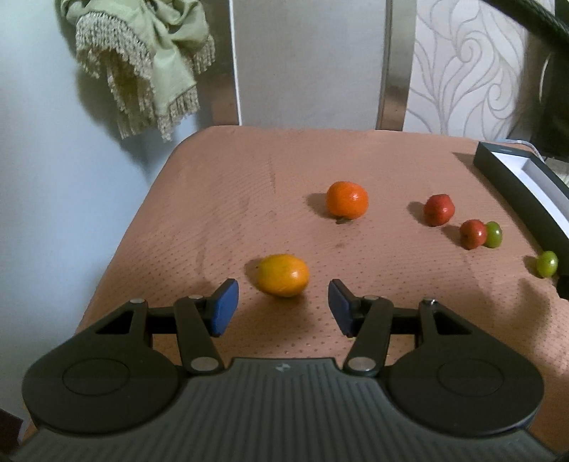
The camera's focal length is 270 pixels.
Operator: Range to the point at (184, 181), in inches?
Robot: 12.8 in
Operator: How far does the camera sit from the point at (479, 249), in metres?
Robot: 0.225 m
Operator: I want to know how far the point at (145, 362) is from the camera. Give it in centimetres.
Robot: 5.7 cm
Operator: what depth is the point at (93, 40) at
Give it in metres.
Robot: 0.193 m
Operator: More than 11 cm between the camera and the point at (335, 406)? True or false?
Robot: false
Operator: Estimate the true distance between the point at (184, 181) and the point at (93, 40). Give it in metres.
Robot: 0.230 m
